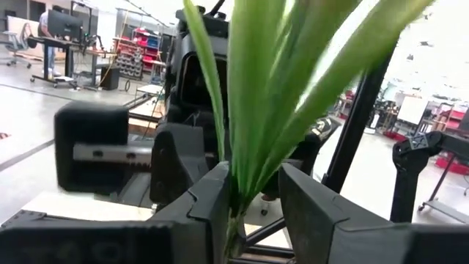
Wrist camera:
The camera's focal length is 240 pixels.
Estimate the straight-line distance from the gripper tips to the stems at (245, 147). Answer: Distance from the fingertips to the stems at (245, 147): 1.0 in.
